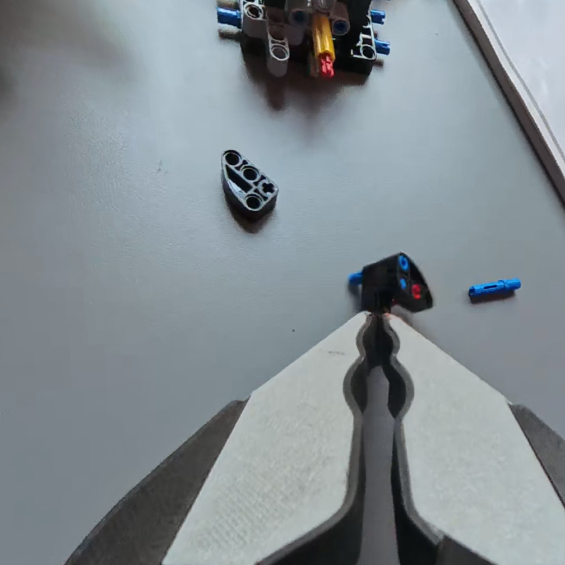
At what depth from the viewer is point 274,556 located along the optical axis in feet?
0.20

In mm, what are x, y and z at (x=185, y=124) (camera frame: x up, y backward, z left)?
(56, -190, 31)

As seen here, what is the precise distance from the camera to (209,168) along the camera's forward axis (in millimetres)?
184

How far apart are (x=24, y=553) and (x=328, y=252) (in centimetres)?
13.0

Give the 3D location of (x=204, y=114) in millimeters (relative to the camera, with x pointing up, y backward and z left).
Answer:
(61, -194, 25)

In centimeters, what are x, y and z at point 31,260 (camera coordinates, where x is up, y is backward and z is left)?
(0.4, -16.2, 7.3)

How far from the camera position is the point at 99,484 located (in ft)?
0.45

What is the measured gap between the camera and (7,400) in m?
0.14

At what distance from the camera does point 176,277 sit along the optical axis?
165mm

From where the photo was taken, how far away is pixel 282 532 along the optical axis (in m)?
0.07

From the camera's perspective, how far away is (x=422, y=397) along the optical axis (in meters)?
0.09

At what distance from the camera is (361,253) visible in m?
0.18

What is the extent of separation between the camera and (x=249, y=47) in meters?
0.21
